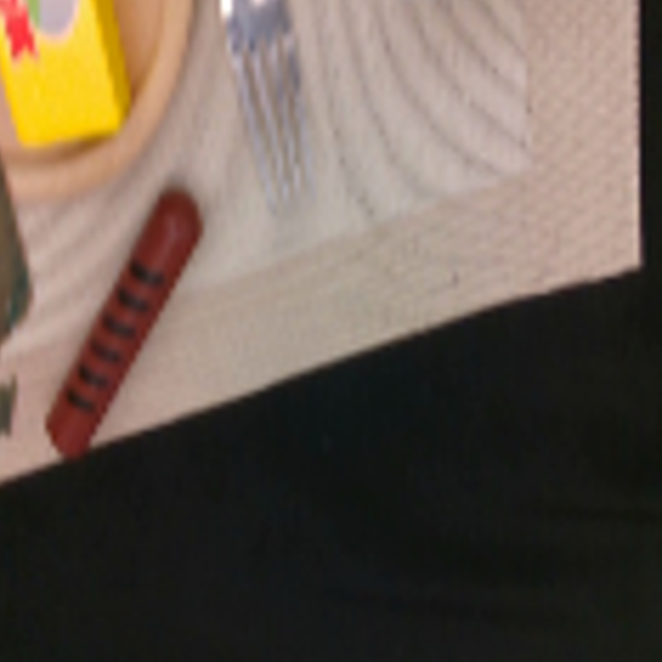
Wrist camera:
1. Estimate the distance from the camera to the packet. Answer in cm.
Approx. 22.9 cm.
2. Find a sausage. Give the pixel, then the depth in cm.
(121, 325), 26.6 cm
3. Work out how far pixel (353, 478) is from the camera's viewpoint. Answer in cm.
Approx. 31.5 cm.
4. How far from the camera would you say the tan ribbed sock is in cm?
I don't see a tan ribbed sock.
